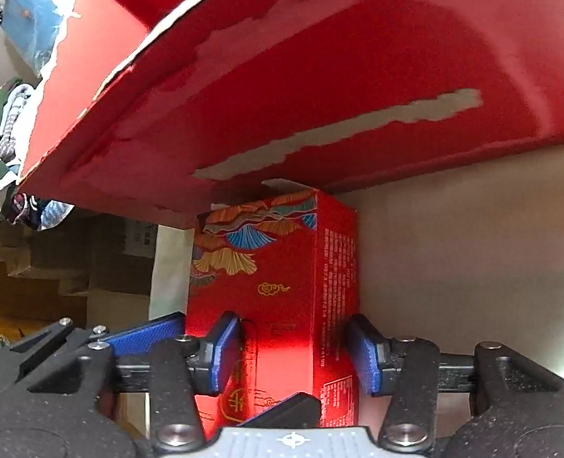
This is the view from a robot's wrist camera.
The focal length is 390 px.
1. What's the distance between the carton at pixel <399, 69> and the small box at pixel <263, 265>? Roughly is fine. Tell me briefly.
Roughly 86 mm in a straight line.
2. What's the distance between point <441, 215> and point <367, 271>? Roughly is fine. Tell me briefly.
Roughly 44 mm in a straight line.
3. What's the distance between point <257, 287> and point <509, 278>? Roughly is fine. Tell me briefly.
Roughly 99 mm in a straight line.
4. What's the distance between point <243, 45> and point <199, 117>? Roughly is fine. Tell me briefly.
Roughly 38 mm in a straight line.
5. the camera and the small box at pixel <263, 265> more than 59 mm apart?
yes
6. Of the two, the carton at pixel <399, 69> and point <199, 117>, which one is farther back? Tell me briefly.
Point <199, 117> lies farther out.
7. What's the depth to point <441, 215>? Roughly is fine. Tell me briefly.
The camera is 159 mm from point <441, 215>.
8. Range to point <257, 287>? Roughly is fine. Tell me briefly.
About 146 mm from the camera.
